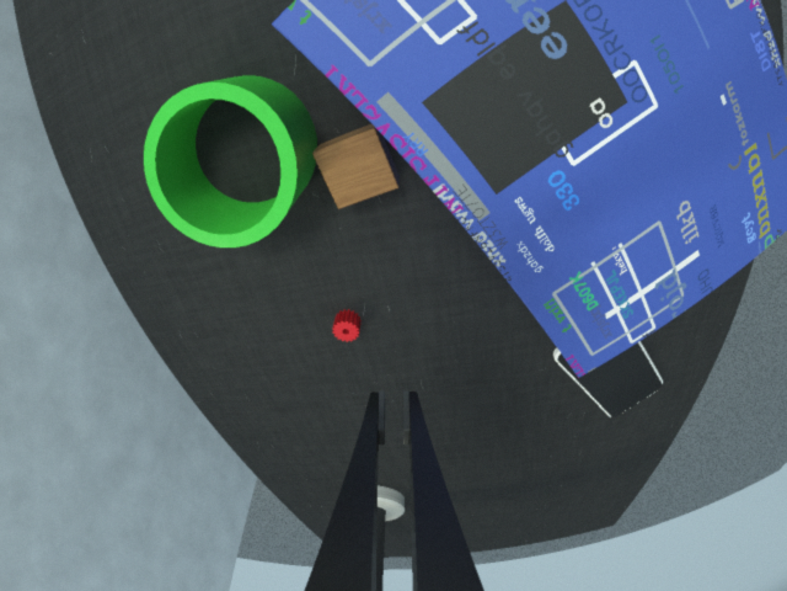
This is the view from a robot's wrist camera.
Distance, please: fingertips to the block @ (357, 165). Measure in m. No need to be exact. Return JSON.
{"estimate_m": 0.13}
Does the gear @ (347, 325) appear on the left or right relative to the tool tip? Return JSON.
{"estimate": "left"}
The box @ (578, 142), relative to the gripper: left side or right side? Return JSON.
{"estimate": "right"}
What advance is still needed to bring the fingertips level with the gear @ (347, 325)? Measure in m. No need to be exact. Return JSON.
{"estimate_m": 0.12}
